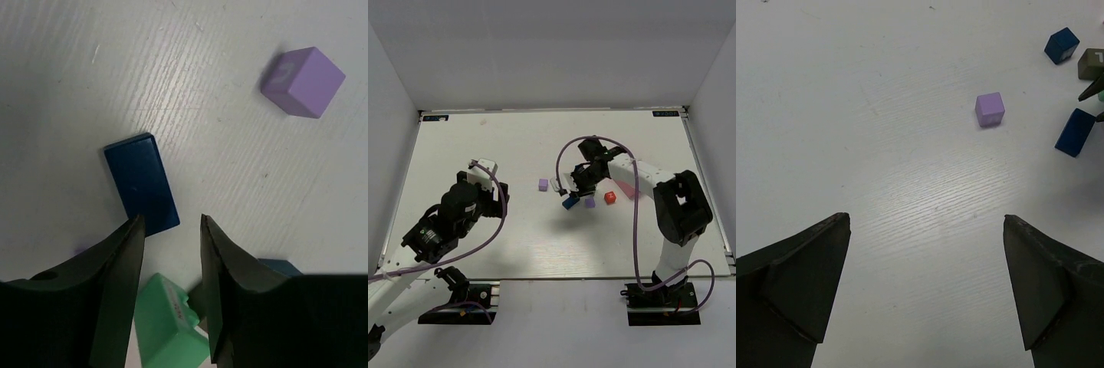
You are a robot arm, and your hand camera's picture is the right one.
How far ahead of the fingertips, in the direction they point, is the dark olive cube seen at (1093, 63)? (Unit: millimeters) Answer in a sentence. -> Moving straight along its axis, the tool tip reaches the level of the dark olive cube seen at (1093, 63) after 298 millimeters.
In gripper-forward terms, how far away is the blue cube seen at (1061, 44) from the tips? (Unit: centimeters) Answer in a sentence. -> Measured along the approach axis, the fingertips are short of the blue cube seen at (1061, 44) by 32.4 centimeters.
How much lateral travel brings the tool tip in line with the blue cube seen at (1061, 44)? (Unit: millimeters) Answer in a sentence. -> The lateral offset of the blue cube seen at (1061, 44) from the gripper fingertips is 173 millimeters right.
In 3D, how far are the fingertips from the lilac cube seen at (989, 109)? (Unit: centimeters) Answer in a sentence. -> Distance from the claw tips to the lilac cube seen at (989, 109) is estimated at 26.7 centimeters.
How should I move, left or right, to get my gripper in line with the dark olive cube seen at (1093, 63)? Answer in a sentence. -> Aligning the TCP with the dark olive cube seen at (1093, 63) requires a shift to the right.
